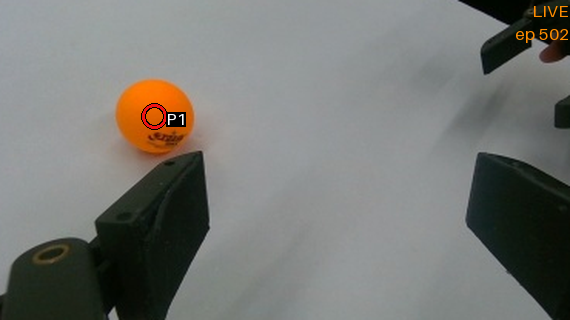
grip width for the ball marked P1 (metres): 0.039
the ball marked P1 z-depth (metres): 0.171
